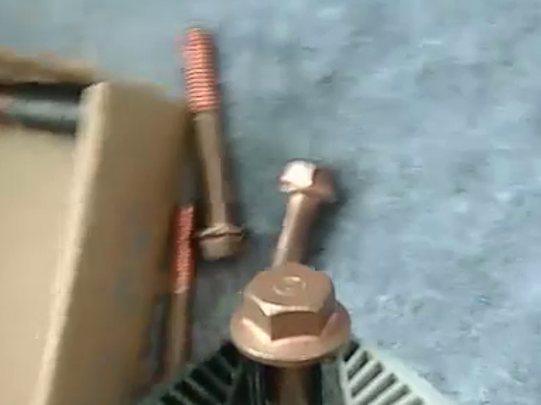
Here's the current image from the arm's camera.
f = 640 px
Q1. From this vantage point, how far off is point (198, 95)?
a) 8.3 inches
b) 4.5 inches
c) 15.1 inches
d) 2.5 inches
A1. a)

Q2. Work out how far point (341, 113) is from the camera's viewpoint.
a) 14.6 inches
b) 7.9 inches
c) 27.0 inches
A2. b)

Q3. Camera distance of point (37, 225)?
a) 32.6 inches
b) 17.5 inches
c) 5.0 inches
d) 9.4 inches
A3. d)

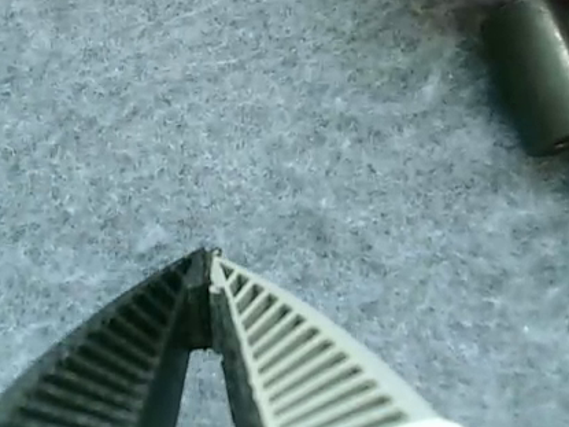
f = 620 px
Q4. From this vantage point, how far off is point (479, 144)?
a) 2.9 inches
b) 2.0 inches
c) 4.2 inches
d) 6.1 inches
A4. d)

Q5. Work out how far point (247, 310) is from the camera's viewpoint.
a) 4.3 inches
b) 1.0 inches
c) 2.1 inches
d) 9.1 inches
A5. a)

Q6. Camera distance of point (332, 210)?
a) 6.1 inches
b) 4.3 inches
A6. a)

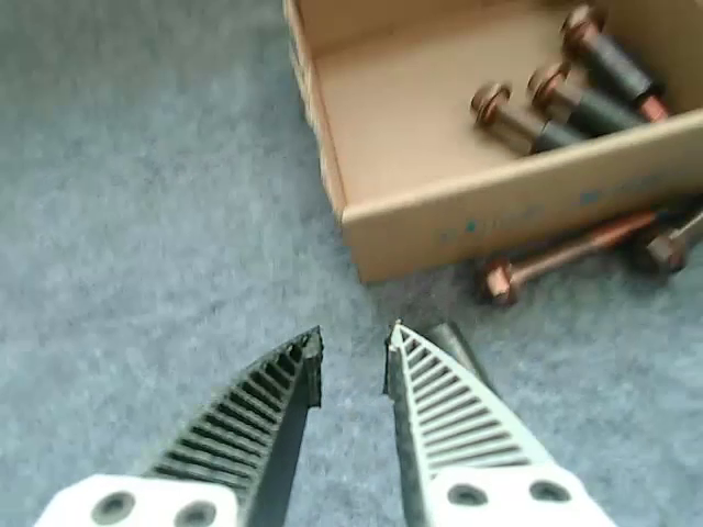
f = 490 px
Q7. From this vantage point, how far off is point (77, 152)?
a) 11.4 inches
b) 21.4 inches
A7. a)

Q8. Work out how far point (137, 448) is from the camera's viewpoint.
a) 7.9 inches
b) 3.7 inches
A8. a)

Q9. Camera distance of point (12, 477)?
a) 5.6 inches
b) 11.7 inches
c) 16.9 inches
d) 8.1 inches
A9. d)

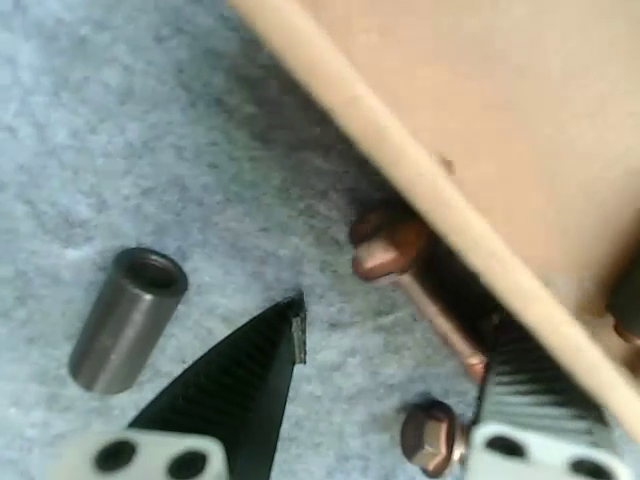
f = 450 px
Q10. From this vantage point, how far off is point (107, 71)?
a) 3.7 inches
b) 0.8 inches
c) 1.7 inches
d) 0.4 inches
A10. a)

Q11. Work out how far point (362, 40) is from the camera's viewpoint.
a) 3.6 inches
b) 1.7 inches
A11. a)

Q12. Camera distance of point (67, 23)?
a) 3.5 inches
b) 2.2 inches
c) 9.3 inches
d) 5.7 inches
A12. a)

